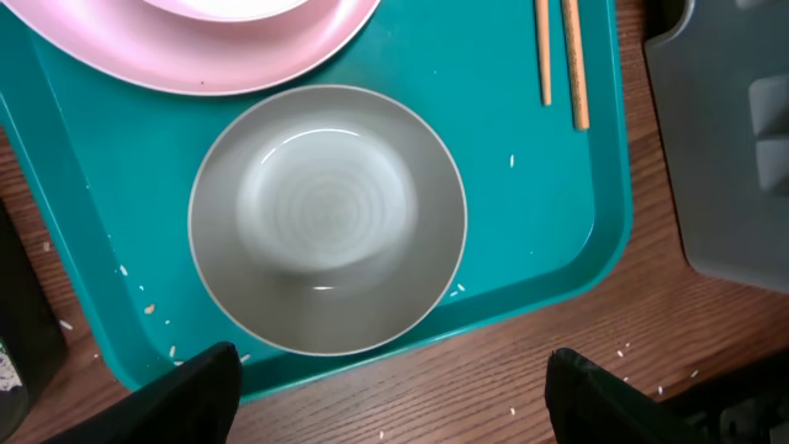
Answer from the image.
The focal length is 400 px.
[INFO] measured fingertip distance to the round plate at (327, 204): 5.3 inches.
